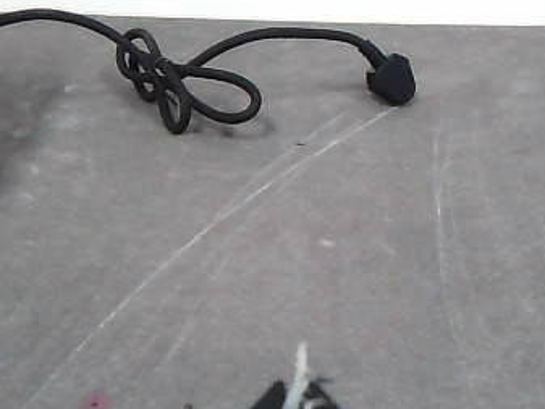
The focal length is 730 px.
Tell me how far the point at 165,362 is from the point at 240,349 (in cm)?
3.1

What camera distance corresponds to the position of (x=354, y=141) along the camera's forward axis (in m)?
0.48

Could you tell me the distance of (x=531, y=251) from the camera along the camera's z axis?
368 millimetres

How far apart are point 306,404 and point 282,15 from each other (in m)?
0.62

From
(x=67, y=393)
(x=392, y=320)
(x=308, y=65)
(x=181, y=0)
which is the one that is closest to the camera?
(x=67, y=393)

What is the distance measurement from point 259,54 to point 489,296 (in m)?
0.35

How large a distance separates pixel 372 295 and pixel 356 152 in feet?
0.48

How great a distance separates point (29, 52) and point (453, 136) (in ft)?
1.13

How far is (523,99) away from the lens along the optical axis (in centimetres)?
54.5

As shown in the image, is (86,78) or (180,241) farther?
(86,78)

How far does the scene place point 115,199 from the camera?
40.6 cm

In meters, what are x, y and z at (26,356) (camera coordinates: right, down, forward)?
(-0.099, 0.062, 0.296)

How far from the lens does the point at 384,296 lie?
0.33 metres

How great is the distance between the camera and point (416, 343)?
1.004 ft

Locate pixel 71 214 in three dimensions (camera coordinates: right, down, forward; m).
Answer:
(-0.106, 0.005, 0.393)

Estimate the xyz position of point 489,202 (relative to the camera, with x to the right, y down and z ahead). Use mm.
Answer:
(123, -1, 411)

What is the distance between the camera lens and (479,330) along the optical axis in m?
0.31

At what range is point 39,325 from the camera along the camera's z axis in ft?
1.03

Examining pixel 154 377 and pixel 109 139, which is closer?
pixel 154 377

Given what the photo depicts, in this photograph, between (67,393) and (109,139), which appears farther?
(109,139)

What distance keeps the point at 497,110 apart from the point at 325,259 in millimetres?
236

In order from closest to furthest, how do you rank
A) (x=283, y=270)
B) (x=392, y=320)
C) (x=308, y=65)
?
1. (x=392, y=320)
2. (x=283, y=270)
3. (x=308, y=65)

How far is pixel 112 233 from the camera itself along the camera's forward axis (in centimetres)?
37.6
